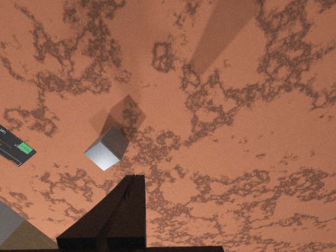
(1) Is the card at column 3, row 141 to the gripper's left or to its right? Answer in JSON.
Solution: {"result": "left"}
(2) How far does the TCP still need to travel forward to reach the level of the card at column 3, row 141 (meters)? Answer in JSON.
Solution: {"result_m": 0.093}
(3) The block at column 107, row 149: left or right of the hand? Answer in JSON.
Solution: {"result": "left"}
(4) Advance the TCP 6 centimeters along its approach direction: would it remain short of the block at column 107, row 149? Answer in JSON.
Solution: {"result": false}
